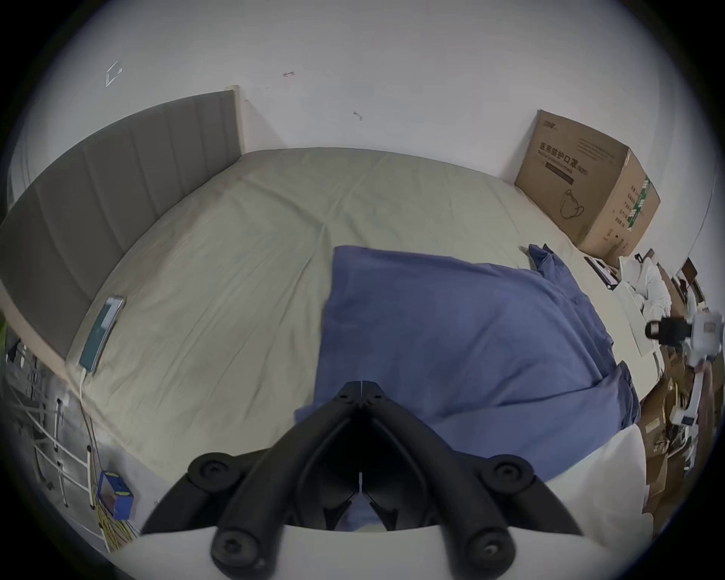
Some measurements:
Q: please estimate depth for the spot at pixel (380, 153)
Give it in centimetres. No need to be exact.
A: Estimated at 83cm.
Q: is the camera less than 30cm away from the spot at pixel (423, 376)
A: yes
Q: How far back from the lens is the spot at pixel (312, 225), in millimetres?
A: The spot at pixel (312, 225) sits about 401mm away.
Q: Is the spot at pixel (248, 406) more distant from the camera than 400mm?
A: no
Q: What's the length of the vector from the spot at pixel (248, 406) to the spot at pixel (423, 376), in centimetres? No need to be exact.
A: Roughly 20cm.
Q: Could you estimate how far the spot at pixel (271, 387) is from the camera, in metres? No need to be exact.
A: About 0.20m.
